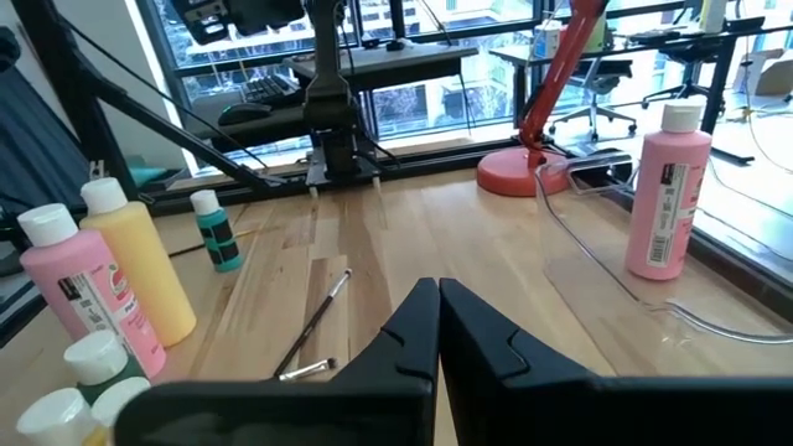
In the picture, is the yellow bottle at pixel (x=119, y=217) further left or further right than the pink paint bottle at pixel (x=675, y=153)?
Left.
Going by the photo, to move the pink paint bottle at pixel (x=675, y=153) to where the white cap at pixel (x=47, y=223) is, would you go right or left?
Left.
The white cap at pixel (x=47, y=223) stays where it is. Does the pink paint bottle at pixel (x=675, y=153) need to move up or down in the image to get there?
Down.
